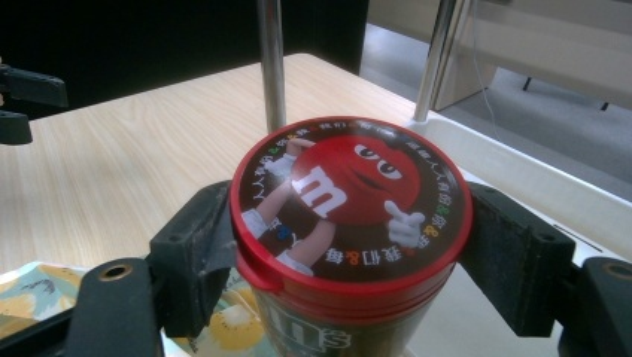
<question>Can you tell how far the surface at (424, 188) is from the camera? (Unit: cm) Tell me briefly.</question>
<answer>Roughly 8.5 centimetres from the viewpoint.</answer>
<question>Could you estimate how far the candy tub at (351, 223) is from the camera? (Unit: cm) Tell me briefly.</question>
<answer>About 7.5 centimetres from the camera.</answer>
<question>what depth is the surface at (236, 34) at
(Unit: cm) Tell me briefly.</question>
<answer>92.9 centimetres, roughly.</answer>
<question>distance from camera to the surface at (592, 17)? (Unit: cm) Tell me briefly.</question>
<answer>Approximately 115.6 centimetres.</answer>
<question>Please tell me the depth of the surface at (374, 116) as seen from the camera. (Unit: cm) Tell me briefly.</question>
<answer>About 46.7 centimetres from the camera.</answer>
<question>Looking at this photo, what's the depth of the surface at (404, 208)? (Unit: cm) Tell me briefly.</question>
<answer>Close to 7.9 centimetres.</answer>
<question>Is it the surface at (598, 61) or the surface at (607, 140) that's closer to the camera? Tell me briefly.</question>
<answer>The surface at (598, 61).</answer>
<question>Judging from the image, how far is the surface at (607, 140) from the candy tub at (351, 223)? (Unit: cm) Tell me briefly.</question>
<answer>Roughly 214.6 centimetres in a straight line.</answer>
